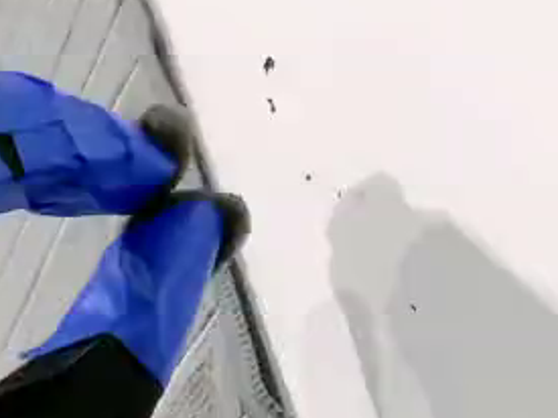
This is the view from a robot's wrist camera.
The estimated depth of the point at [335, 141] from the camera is 16.3 cm.
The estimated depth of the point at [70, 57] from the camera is 28.1 cm.
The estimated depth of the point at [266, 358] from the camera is 17.7 cm.
